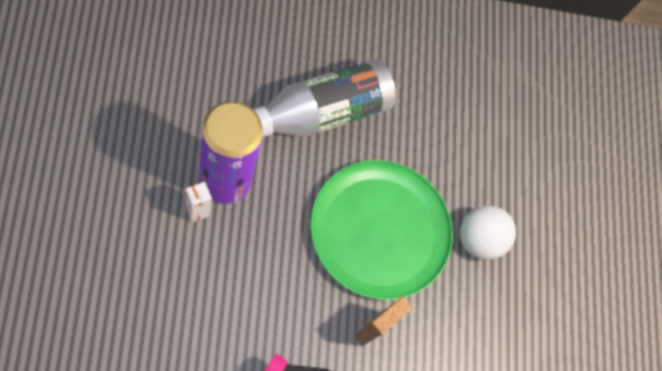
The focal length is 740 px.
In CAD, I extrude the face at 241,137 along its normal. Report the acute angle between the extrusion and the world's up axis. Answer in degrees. 0
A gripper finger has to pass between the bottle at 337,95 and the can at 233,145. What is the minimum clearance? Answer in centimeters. 2.6
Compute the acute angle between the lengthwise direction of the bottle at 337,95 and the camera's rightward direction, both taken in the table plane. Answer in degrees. 23
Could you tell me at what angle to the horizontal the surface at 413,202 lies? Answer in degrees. 1
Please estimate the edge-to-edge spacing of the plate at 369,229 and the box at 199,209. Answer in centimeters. 10.3
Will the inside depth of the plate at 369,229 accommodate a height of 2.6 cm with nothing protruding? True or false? false
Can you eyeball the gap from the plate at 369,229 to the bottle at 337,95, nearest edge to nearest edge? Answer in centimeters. 4.4
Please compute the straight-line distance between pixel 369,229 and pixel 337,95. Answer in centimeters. 14.3
